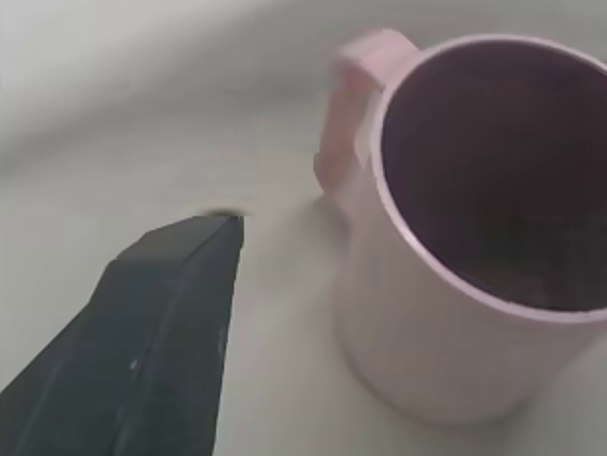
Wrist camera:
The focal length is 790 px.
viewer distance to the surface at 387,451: 9.6 in
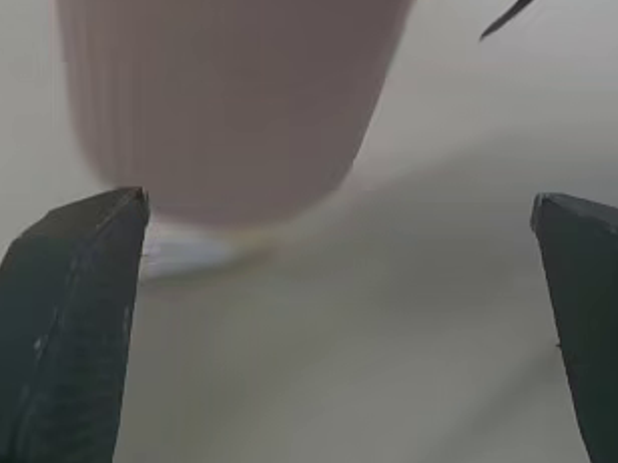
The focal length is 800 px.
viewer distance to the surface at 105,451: 3.1 in
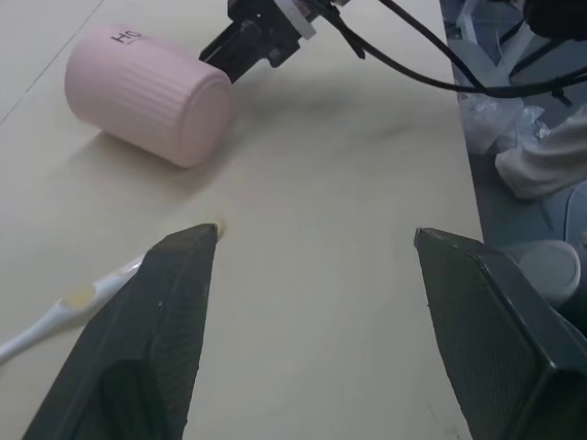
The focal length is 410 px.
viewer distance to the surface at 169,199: 11.7 in
